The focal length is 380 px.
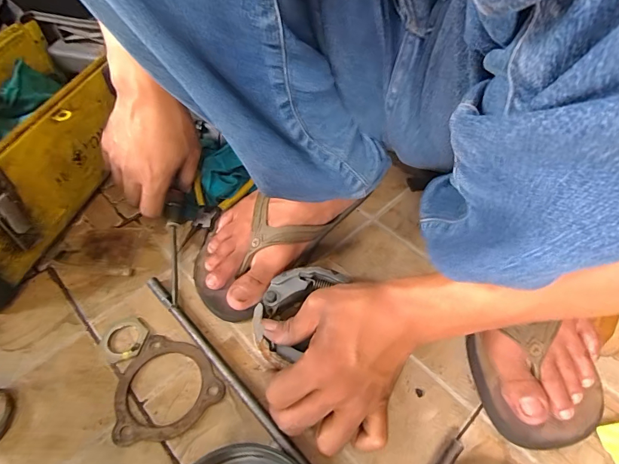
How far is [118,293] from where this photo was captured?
39.6 centimetres

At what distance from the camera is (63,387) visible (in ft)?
1.100

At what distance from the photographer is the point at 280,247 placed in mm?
376

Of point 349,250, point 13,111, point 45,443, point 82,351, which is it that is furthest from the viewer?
point 13,111

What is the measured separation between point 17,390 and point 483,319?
38.4 centimetres

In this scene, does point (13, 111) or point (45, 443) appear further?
point (13, 111)

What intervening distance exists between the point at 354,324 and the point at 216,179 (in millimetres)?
246

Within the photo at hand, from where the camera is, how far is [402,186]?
1.609 feet

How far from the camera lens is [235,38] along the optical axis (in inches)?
8.91

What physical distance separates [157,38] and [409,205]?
0.351 metres

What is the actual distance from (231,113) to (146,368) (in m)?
0.244

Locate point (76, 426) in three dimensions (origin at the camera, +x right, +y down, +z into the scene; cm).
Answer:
(-19.0, 15.9, 31.4)

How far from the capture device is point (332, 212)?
40.8cm

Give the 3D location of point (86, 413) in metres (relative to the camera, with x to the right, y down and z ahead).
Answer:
(-0.186, 0.152, 0.321)

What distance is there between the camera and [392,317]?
0.284m

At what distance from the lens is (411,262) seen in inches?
16.30

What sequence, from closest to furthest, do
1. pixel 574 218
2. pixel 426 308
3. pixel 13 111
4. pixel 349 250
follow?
pixel 574 218, pixel 426 308, pixel 349 250, pixel 13 111

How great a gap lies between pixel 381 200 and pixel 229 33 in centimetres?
29.7

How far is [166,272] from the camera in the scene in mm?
414

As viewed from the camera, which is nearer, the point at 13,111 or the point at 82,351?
the point at 82,351

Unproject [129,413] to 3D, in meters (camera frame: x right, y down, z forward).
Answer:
(-0.150, 0.152, 0.321)

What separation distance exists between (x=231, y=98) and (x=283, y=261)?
0.602ft
